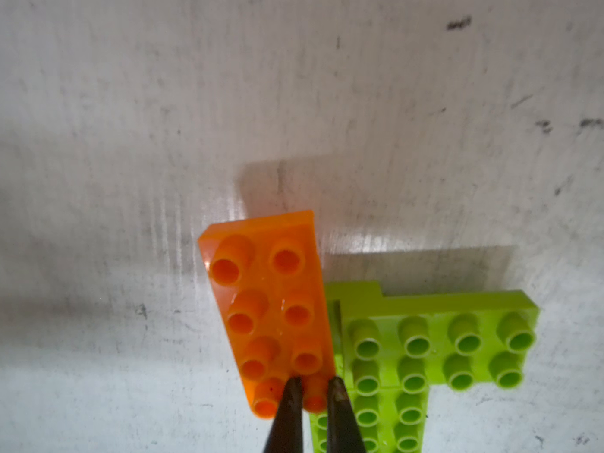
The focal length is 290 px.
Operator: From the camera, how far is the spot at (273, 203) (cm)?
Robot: 10.4 centimetres
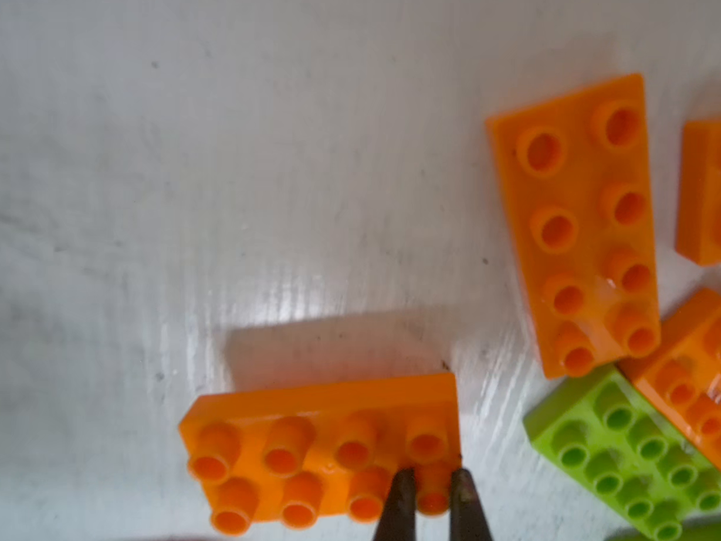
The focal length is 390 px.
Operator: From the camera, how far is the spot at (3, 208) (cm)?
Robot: 10.2 centimetres
